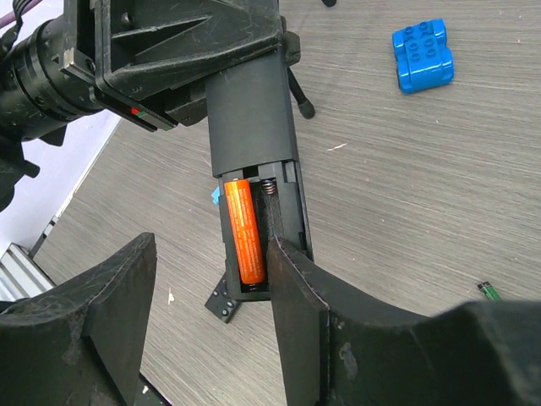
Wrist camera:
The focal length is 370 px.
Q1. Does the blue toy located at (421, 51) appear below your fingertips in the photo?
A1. no

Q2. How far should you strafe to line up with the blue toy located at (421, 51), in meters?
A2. 0.235 right

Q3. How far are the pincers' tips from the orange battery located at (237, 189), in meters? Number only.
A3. 0.025

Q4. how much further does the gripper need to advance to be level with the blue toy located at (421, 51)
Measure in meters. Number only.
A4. 0.319

